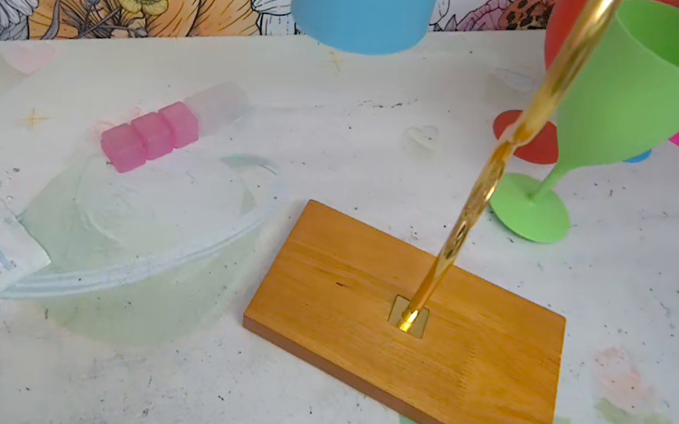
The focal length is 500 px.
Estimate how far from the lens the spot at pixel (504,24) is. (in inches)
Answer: 28.5 inches, roughly.
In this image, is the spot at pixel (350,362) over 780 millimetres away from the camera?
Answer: No.
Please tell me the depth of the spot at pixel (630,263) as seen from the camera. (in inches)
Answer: I'd estimate 19.3 inches.
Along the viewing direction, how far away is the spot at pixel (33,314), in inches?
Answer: Close to 13.0 inches.
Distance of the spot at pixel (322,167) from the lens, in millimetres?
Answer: Approximately 483 millimetres.
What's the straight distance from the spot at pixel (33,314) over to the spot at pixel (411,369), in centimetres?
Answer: They're about 27.1 centimetres apart.
